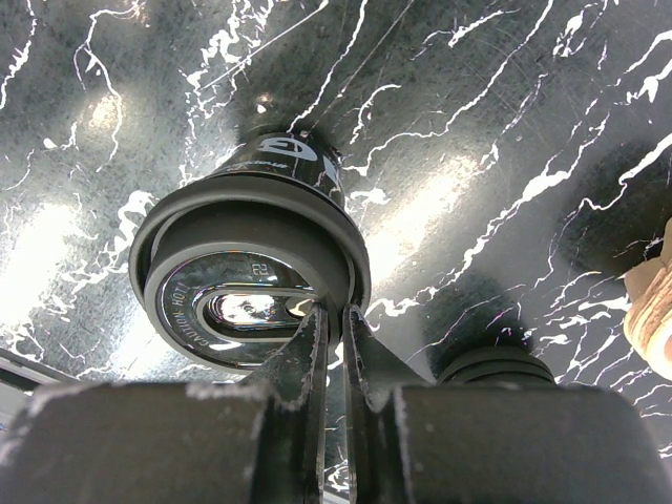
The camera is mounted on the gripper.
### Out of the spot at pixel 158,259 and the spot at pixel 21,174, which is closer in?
The spot at pixel 158,259

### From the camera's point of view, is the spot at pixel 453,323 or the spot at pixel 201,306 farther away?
The spot at pixel 453,323

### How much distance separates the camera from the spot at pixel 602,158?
237 millimeters

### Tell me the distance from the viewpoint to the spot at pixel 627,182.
244 millimeters

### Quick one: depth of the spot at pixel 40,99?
221 millimeters

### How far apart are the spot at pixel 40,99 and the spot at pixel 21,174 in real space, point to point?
53 millimeters

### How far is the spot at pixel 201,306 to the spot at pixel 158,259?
22 millimeters

